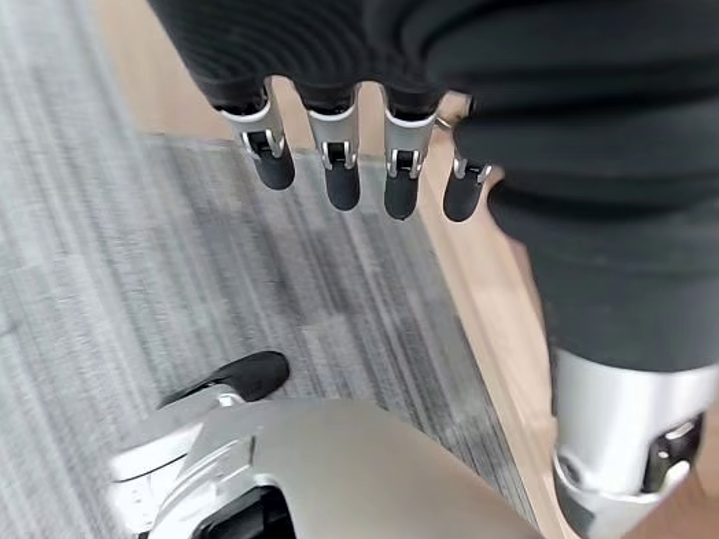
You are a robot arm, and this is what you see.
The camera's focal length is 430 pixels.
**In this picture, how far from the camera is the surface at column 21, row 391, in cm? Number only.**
53.3

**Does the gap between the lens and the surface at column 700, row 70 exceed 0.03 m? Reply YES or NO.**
YES

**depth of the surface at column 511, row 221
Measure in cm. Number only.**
6.8

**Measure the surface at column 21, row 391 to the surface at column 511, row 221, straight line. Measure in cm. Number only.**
66.1

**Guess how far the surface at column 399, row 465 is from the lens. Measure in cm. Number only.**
9.8

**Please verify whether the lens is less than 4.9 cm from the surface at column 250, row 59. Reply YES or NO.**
NO

